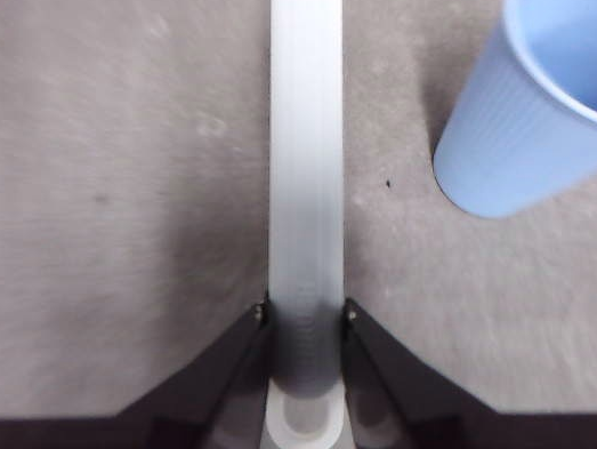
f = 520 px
Prompt: For my depth test, please say which of the cup brush at (305, 143) and the spot at (396, 320) is the farther object. Reply in plain English.
Response: The spot at (396, 320) is the farther one.

Prompt: The spot at (354, 345) is less than 0.2 metres from camera, true?
Response: Yes

Prompt: The spot at (332, 87) closer than 0.24 metres to the lens?
Response: Yes

Prompt: What is the Euclidean distance between the cup brush at (305, 143) and the spot at (514, 167) (m)? Reply in plain English.
Response: Looks like 0.146 metres.

Prompt: Compare the depth of the spot at (303, 121) and the spot at (514, 167); which is closer to the camera? Reply in plain English.
Response: Pretty sure it's the spot at (303, 121).

Prompt: Of the spot at (338, 122) and the spot at (219, 269), which one is farther from the camera? Reply in plain English.
Response: Farther: the spot at (219, 269)

